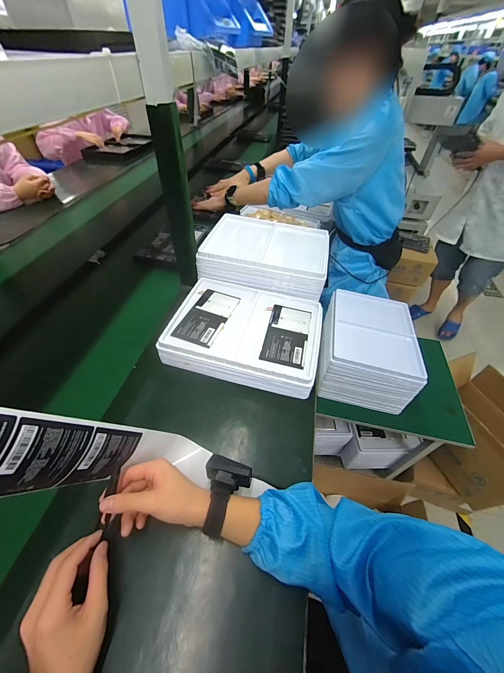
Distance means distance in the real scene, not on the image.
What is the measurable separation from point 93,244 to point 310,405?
4.012 feet

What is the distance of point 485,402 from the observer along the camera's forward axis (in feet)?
3.286

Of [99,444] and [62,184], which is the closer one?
[99,444]

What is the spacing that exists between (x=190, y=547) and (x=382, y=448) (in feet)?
2.579

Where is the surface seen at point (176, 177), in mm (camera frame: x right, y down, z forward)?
(-153, -319, 531)

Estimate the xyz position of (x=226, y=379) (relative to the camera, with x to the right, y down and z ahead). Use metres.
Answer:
(-0.052, 0.089, 0.552)

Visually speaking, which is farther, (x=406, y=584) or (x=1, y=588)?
(x=1, y=588)

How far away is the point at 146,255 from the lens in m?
0.813

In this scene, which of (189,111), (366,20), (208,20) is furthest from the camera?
(189,111)

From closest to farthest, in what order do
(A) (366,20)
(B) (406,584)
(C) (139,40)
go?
(B) (406,584) < (C) (139,40) < (A) (366,20)

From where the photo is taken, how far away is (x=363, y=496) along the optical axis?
925 mm

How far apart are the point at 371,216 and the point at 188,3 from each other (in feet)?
2.734

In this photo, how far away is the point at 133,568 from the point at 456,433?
83.4 centimetres

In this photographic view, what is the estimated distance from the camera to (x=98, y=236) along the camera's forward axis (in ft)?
4.017

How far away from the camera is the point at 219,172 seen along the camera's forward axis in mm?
1500

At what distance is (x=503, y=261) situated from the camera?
1.164 meters

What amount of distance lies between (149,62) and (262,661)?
0.855 metres

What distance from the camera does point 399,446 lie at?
922 millimetres

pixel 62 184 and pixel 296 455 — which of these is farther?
pixel 62 184

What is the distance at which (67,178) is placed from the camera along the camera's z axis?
1.519 m

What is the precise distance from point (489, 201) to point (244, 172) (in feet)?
3.438

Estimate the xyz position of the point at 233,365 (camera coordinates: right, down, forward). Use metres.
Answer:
(-0.037, 0.057, 0.527)

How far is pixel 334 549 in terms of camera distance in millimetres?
329
